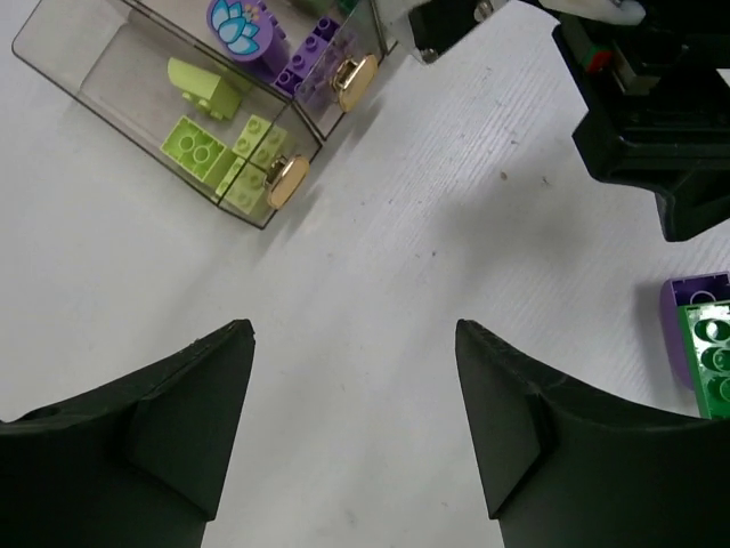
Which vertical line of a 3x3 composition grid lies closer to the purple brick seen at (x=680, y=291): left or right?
right
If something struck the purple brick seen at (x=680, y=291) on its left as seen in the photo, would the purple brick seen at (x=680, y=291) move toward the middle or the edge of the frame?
the edge
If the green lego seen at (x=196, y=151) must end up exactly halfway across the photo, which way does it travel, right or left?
right
